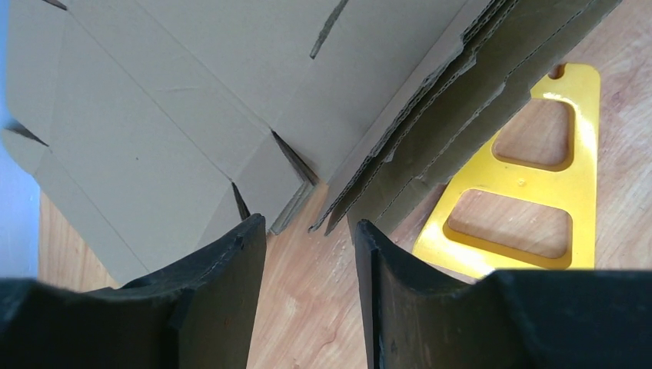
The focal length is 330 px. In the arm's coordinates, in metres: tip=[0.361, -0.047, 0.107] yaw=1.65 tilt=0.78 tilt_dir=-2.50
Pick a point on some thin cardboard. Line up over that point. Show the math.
Thin cardboard: at (542, 32)
Going straight down, the gripper lands at: (333, 207)
Error right in the image ≈ 0.082 m
Error up in the image ≈ 0.079 m
Image right, in the arm's axes = (cos(yaw), sin(yaw)) = (cos(1.65), sin(1.65)) = (-0.079, 0.997)
Image up, in the arm's axes = (-sin(yaw), cos(yaw)) = (-0.997, -0.079)
Move = error right × image right + error up × image up = 0.082 × (-0.079, 0.997) + 0.079 × (-0.997, -0.079) = (-0.085, 0.076) m
Goal = tip + move = (0.361, -0.047) + (-0.085, 0.076) = (0.276, 0.029) m
Distance to move = √((-0.085)² + 0.076²) = 0.114 m
Lined up to begin with (within 0.02 m)? 0.114 ≥ 0.02, so no
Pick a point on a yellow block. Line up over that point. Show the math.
Yellow block: at (557, 186)
Going straight down, the gripper lands at: (333, 207)
Error right in the image ≈ 0.100 m
Error up in the image ≈ 0.010 m
Image right, in the arm's axes = (cos(yaw), sin(yaw)) = (cos(1.65), sin(1.65)) = (-0.079, 0.997)
Image up, in the arm's axes = (-sin(yaw), cos(yaw)) = (-0.997, -0.079)
Move = error right × image right + error up × image up = 0.100 × (-0.079, 0.997) + 0.010 × (-0.997, -0.079) = (-0.018, 0.099) m
Goal = tip + move = (0.361, -0.047) + (-0.018, 0.099) = (0.343, 0.052) m
Distance to move = √((-0.018)² + 0.099²) = 0.101 m
Lined up to begin with (within 0.02 m)? 0.101 ≥ 0.02, so no
